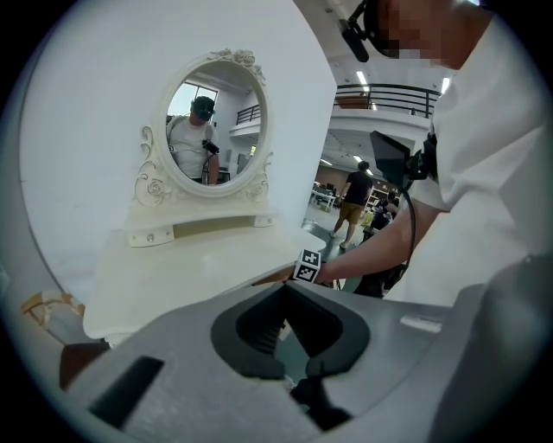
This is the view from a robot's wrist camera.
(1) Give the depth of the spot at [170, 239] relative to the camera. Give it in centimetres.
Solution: 40.2 centimetres
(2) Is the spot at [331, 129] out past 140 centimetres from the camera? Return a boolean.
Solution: true
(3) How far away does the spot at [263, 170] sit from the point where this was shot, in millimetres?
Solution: 698 millimetres
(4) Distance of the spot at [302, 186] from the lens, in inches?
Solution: 41.8 inches
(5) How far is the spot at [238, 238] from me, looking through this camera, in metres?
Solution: 0.565 metres
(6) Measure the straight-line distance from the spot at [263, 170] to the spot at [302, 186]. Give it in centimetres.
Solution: 46.2 centimetres
